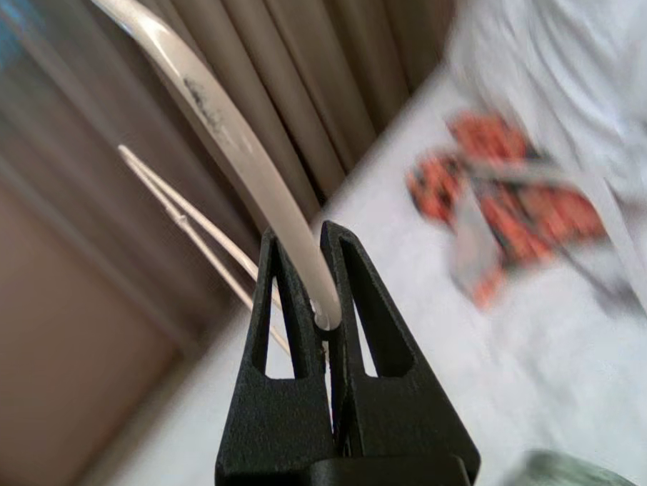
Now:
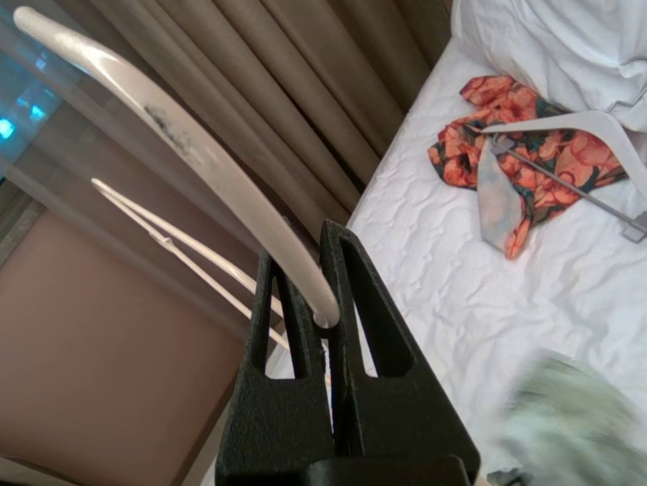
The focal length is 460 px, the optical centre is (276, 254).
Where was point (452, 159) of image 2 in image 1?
[431, 190]
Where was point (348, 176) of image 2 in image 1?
[312, 188]
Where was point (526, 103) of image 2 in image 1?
[516, 150]
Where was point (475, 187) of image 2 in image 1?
[451, 224]
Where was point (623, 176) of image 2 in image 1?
[606, 242]
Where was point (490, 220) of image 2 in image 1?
[463, 261]
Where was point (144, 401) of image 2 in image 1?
[54, 393]
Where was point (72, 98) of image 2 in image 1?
[37, 51]
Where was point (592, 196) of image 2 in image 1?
[571, 257]
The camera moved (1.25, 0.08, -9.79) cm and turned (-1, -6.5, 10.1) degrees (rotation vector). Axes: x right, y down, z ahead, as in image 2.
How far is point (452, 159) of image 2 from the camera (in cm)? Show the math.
In image 1: (431, 190)
Lens distortion: small
With the camera's turn undone = (431, 190) rotated by (1, 6.5, -10.1) degrees = (477, 147)
Parallax in x = 477 − 452 = 25 px
Pixels from centre = 477 − 276 = 201 px
Depth = (focal length × move right − pixels from centre × move ahead) ÷ parallax = (460 × 1.25 − 201 × (-9.79)) ÷ 25 = (575 − (-1967.79)) ÷ 25 = 2542.79 ÷ 25 = 101.7 cm
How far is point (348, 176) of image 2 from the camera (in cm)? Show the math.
In image 1: (312, 188)
Lens distortion: small
With the camera's turn undone = (312, 188) rotated by (1, 6.5, -10.1) degrees = (352, 169)
Parallax in y = 169 − 176 = -7 px, too small to triangulate
Estimated depth ≈ 194.6 cm
